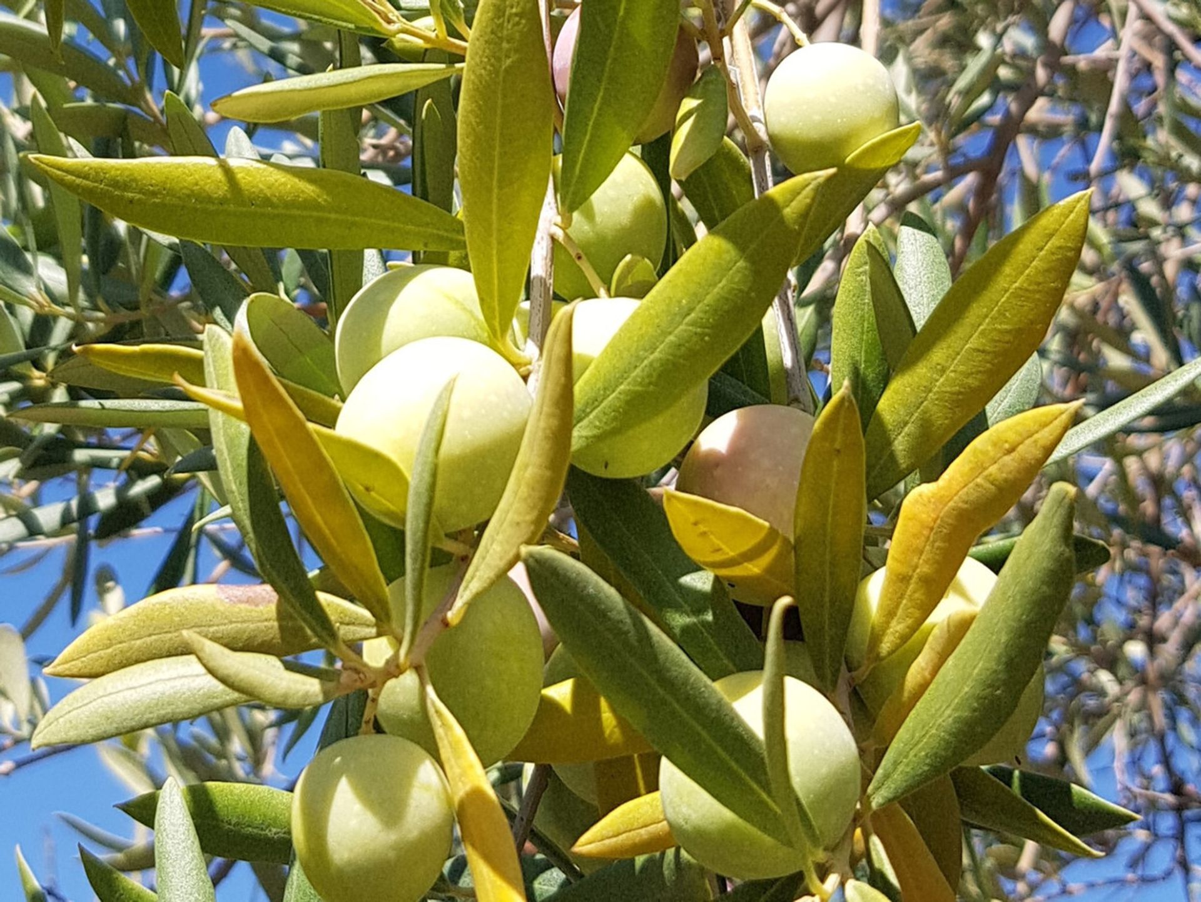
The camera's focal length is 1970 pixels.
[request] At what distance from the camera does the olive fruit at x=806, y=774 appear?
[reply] 0.207 m.
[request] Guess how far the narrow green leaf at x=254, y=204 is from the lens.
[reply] 0.242 m.
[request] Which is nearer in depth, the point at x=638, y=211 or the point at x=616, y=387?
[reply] The point at x=616, y=387.
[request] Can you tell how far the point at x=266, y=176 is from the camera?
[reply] 0.243 m.
